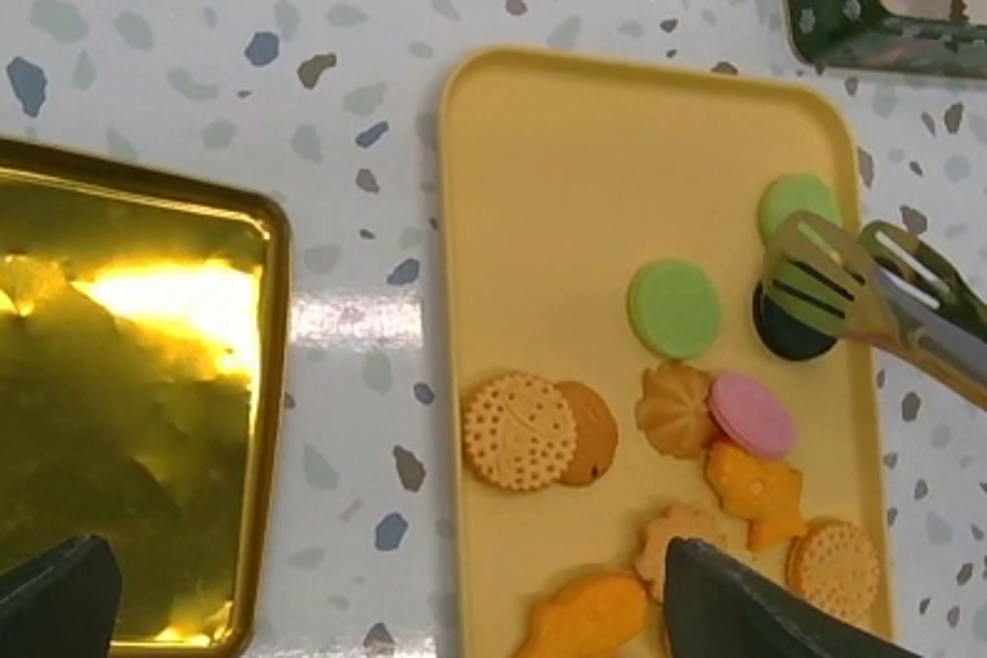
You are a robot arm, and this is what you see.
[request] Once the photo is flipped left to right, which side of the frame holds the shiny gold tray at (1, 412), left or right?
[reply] right
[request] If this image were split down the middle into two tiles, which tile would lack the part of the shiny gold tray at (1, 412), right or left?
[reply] right
